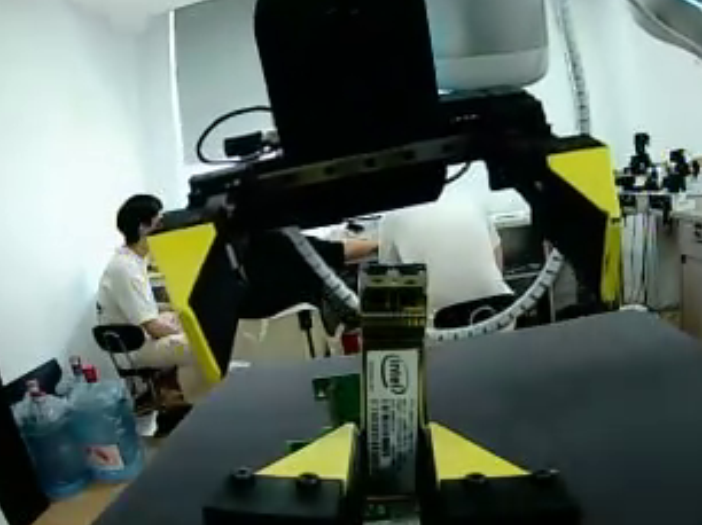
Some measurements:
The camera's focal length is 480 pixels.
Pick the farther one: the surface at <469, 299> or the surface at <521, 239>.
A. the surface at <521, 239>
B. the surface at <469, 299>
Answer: A. the surface at <521, 239>
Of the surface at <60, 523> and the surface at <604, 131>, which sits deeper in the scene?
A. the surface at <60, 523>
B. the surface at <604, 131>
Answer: B. the surface at <604, 131>
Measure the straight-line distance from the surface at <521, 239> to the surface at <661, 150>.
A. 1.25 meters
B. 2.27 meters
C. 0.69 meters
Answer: A. 1.25 meters
